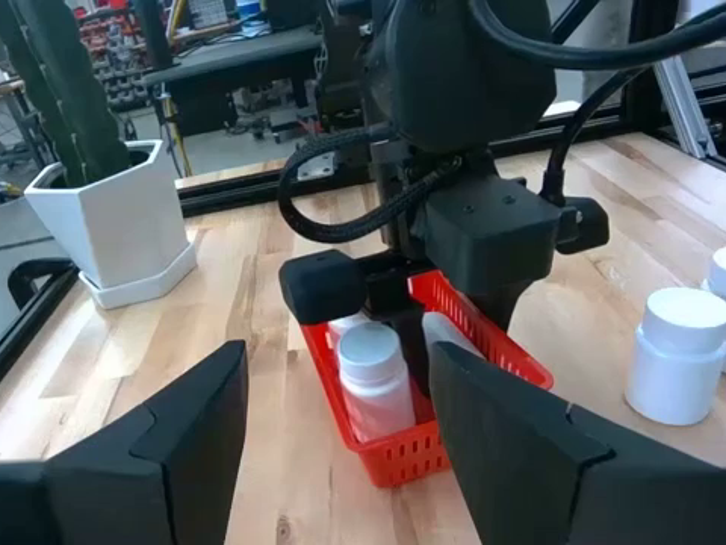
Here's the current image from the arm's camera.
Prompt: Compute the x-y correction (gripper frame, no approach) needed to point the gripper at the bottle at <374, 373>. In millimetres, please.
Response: It's 30mm to the right and 79mm down.

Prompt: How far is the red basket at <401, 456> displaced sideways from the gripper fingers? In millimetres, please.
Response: Maybe 46mm to the right.

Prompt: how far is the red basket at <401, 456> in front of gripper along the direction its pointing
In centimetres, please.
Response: 11.8cm in the pointing direction.

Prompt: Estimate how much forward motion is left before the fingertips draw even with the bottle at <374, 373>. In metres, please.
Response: 0.126m more.

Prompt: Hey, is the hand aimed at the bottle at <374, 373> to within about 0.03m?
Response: no

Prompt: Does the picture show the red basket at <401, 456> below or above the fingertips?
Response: In the picture, the red basket at <401, 456> is below the fingertips.

